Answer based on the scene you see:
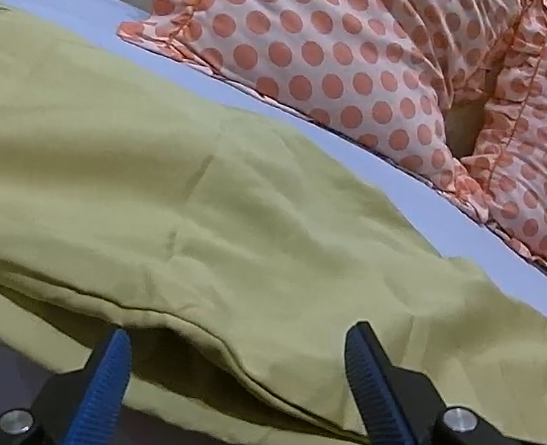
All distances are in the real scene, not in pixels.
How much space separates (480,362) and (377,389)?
0.736ft

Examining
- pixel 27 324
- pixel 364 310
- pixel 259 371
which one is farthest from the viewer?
pixel 364 310

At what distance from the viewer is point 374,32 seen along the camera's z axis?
53.3cm

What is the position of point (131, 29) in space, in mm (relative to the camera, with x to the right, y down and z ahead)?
(-161, -224, 471)

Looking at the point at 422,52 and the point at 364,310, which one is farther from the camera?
the point at 422,52

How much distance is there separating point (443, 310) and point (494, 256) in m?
0.26

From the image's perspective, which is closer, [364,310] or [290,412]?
[290,412]

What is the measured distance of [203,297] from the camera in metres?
0.16

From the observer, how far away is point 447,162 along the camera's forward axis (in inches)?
23.67

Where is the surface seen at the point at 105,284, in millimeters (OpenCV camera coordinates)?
(-54, 20, 138)

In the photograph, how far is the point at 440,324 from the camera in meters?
0.28

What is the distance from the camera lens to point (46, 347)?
0.13m

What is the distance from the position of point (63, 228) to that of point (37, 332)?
0.04 metres

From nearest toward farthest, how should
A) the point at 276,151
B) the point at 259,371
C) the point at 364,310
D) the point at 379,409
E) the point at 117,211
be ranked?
the point at 379,409
the point at 259,371
the point at 117,211
the point at 364,310
the point at 276,151

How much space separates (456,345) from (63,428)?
262mm

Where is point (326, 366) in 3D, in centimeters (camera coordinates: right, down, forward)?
(2.3, 6.0, 18.1)

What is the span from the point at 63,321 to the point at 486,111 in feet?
2.37

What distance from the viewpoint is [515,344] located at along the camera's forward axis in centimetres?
32.9

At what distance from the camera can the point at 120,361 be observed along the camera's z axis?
0.10 meters

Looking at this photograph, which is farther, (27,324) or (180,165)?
(180,165)

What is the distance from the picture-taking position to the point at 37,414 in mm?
73

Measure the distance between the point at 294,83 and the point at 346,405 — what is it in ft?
1.35

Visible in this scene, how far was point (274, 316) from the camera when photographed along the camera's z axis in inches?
7.99
